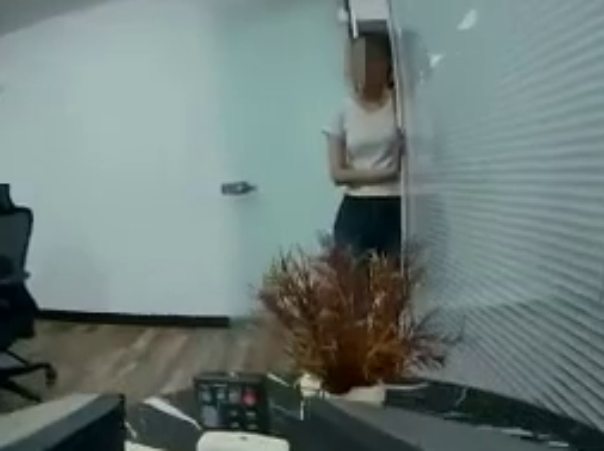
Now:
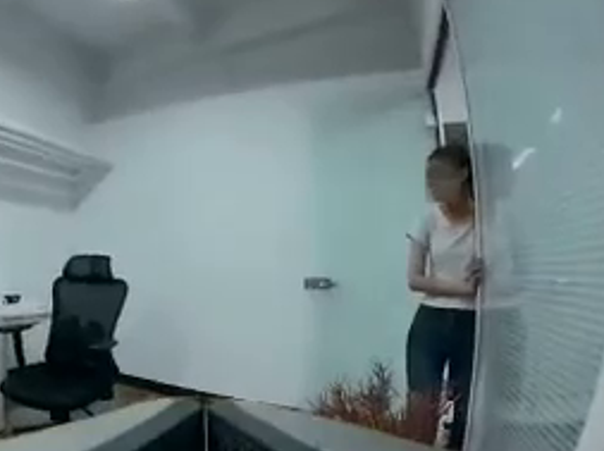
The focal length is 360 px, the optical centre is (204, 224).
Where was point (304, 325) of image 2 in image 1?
[223, 233]
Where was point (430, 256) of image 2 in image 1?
[348, 148]
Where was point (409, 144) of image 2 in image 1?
[320, 38]
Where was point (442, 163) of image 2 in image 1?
[364, 50]
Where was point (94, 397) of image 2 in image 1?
[14, 337]
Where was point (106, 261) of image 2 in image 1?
[4, 189]
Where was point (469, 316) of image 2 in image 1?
[394, 202]
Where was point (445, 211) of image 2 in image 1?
[361, 102]
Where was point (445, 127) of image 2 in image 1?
[358, 22]
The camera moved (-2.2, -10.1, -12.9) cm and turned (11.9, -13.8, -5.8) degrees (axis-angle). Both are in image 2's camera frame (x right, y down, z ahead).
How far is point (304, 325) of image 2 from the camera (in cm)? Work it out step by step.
Same point in image 1: (223, 233)
Lens distortion: small
With the camera's turn undone = (223, 233) rotated by (-11.9, 13.8, 5.8) degrees = (310, 318)
Disparity in y = 318 - 325 = -7 px, too small to triangulate
Estimated depth ≈ 239.8 cm
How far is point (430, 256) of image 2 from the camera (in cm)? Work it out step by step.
Same point in image 1: (348, 148)
Lens distortion: too large to triangulate
Estimated depth ≈ 137.4 cm
